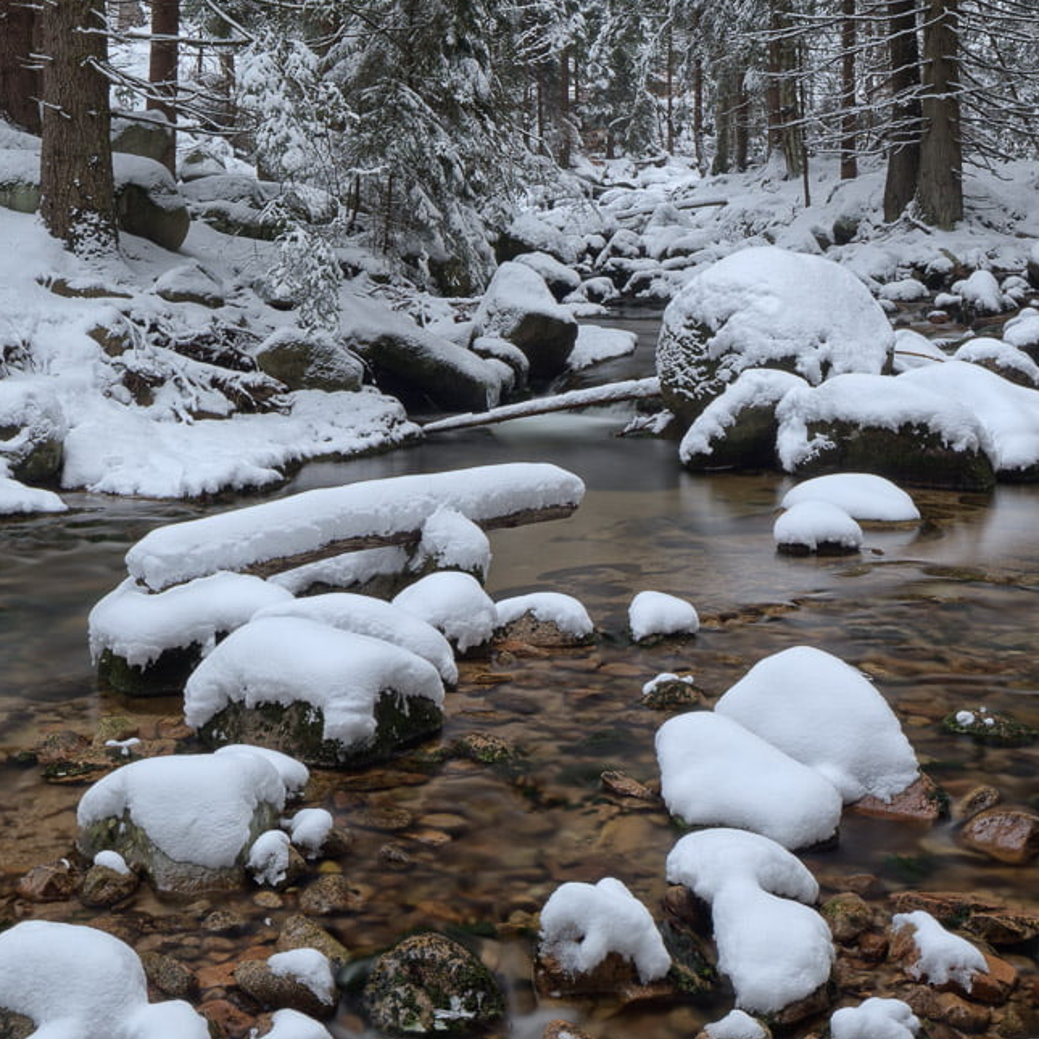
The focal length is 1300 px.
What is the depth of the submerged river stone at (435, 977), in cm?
339.6
